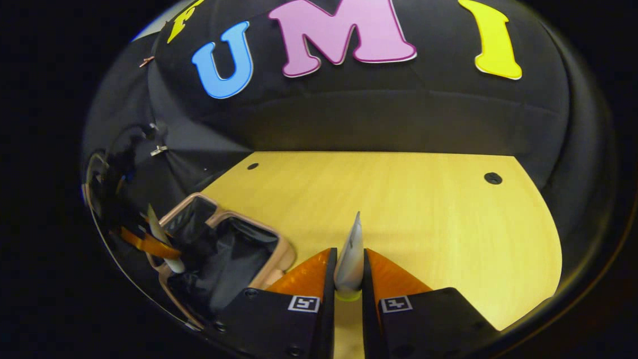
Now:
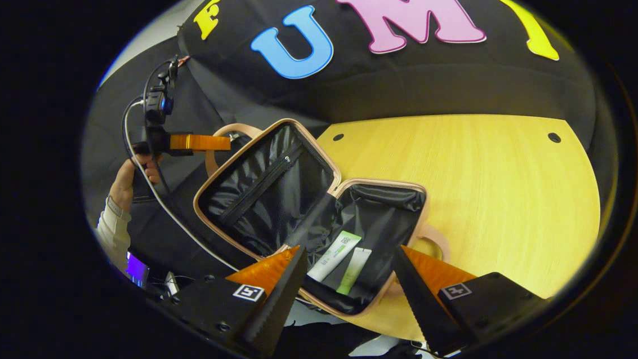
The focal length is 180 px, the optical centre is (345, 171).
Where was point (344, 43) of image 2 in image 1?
[262, 64]
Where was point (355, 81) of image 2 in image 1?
[269, 107]
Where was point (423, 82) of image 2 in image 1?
[336, 111]
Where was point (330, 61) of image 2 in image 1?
[248, 83]
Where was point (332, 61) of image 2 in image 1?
[250, 83]
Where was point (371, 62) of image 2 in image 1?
[285, 87]
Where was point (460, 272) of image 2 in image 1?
on the gripper
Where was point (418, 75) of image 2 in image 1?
[331, 103]
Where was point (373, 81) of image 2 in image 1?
[286, 108]
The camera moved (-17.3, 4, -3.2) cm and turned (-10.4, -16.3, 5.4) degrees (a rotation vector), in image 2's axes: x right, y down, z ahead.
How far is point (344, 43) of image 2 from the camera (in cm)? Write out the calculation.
Match in image 1: (262, 64)
Lens distortion: too large to triangulate
Estimated depth ≈ 45.7 cm
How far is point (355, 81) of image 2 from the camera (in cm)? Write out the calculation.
Match in image 1: (269, 107)
Lens distortion: too large to triangulate
Estimated depth ≈ 59.7 cm
